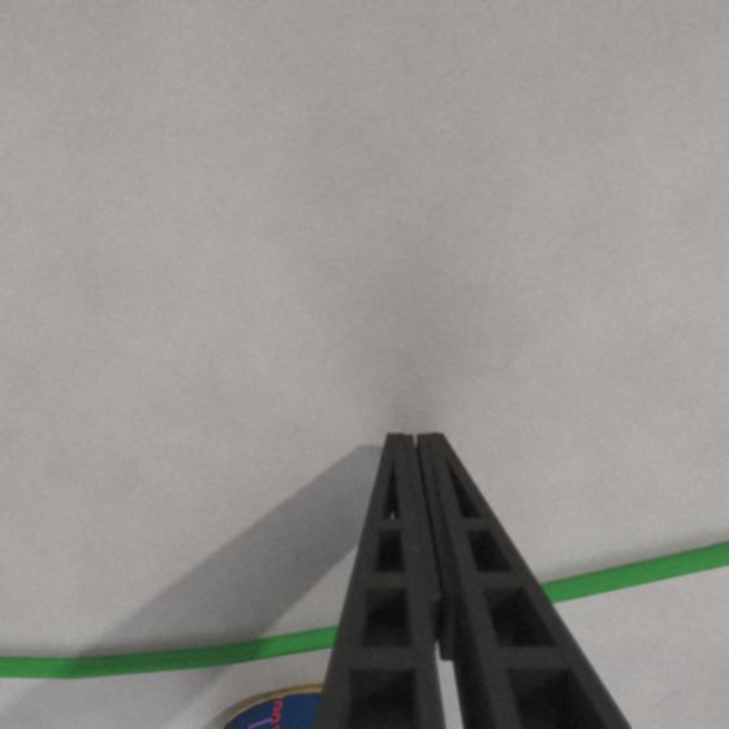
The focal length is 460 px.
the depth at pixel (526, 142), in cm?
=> Roughly 8.2 cm.
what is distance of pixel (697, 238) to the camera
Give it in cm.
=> Roughly 8.8 cm.
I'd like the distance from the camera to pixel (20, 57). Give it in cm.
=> Roughly 7.7 cm.
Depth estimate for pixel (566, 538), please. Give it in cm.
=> Roughly 11.8 cm.
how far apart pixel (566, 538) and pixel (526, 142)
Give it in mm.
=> Roughly 93 mm.
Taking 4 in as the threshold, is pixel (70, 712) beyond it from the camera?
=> Yes.
